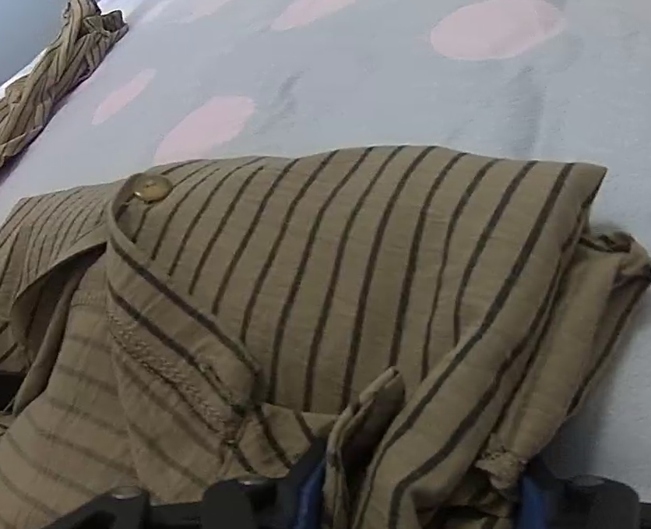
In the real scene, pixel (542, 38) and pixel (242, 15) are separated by 0.348 meters, point to point.
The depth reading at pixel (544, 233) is 0.131 meters.
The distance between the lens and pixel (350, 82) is 0.352 meters.
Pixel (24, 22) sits 1.834 meters from the camera.
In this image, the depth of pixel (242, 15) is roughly 0.551 meters.
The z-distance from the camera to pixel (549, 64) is 0.281 meters.
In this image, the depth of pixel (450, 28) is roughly 0.351 meters.
